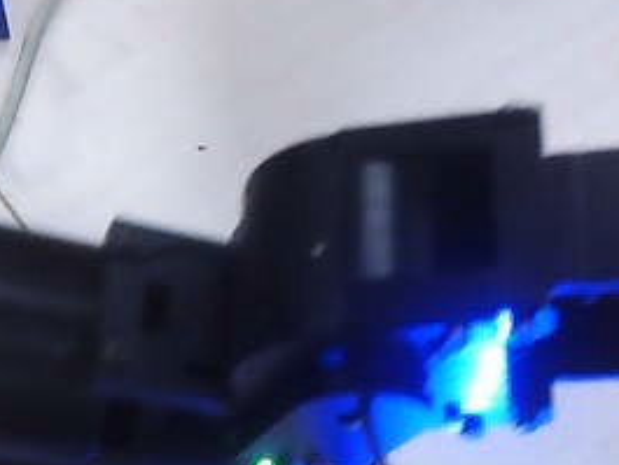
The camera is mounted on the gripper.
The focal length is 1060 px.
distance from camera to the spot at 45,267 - 25.0 centimetres
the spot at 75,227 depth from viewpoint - 52.2 centimetres
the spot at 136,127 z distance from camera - 55.4 centimetres
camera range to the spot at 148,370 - 24.2 centimetres
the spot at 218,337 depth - 24.9 centimetres
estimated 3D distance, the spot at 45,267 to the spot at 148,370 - 3.6 centimetres
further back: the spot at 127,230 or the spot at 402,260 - the spot at 127,230
